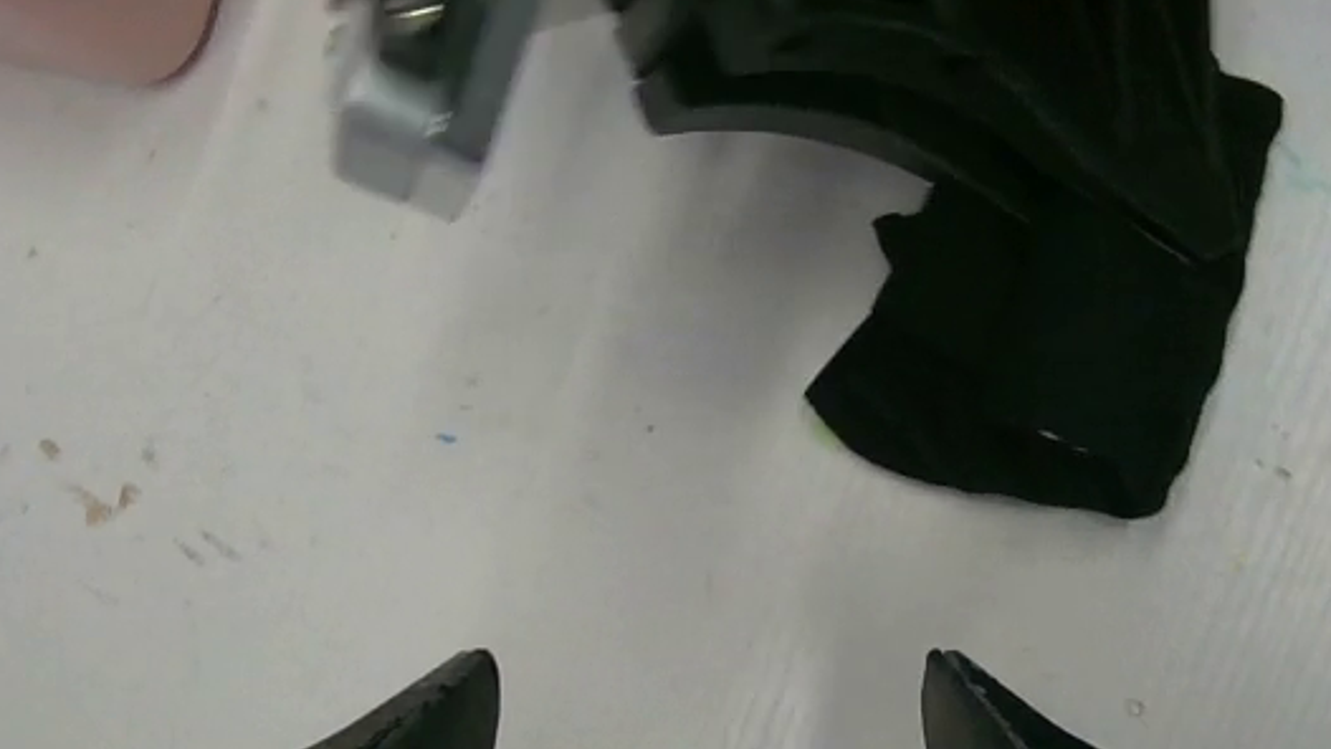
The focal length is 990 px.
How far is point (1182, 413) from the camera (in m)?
0.21
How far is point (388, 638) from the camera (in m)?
0.29
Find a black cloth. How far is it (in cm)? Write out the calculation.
Location: (1033, 363)
Edge pixels: (875, 308), (1213, 386)
Span in the image = sqrt((1213 - 875)**2 + (386 - 308)**2) = 347 px
Real span ~ 8.1 cm
Distance from the camera = focal length * real span / span in the image = 990 * 8.1 / 347 = 23.1 cm
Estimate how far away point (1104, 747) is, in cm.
23.4
